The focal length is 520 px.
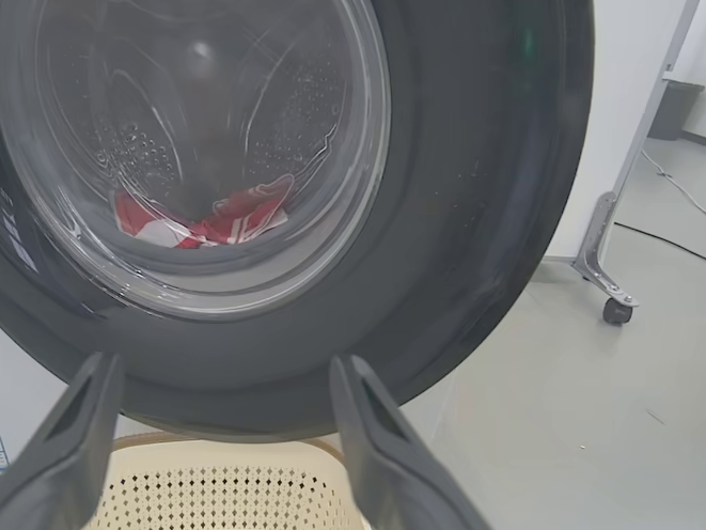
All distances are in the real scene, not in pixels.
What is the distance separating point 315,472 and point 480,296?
0.322 metres

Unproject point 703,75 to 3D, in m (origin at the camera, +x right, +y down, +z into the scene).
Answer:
(1.794, -0.976, 3.220)

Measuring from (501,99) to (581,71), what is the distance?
1.32 inches

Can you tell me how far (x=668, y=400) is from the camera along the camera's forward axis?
98.8 centimetres

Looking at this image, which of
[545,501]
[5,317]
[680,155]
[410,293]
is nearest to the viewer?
[410,293]

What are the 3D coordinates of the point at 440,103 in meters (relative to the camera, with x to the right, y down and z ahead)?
(0.042, -0.081, 0.290)

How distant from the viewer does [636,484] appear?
2.557ft

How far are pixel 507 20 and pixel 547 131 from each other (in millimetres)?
53

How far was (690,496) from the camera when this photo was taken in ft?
2.553

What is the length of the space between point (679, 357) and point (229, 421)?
1028 mm

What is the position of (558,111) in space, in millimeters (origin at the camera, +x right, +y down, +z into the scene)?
(91, -68, 270)

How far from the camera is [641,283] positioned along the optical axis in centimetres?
143.5

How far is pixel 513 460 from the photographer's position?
0.778m

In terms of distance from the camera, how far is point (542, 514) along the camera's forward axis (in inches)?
27.37

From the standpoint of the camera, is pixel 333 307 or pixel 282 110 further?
pixel 282 110

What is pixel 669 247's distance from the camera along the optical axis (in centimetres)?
171.1

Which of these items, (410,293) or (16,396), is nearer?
(410,293)

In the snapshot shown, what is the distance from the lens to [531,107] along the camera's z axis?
0.274 meters

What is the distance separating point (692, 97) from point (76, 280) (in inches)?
141.15

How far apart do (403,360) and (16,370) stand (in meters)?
0.398

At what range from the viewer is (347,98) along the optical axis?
0.458 metres

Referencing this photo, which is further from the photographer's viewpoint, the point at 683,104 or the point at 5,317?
the point at 683,104

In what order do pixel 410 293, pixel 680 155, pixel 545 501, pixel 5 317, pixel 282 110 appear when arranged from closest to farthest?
pixel 410 293
pixel 5 317
pixel 282 110
pixel 545 501
pixel 680 155
